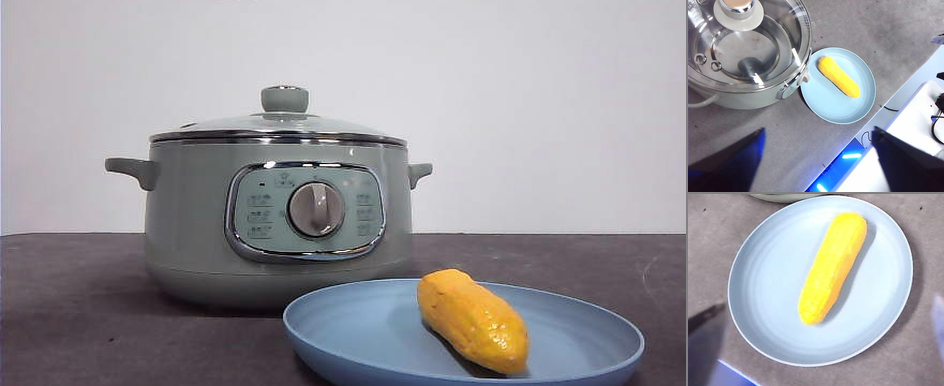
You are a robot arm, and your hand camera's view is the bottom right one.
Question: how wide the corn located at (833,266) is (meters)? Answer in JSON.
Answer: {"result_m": 0.038}

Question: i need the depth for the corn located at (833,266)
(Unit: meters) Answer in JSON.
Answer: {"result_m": 0.314}

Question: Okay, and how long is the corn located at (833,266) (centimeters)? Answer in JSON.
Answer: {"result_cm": 13.2}

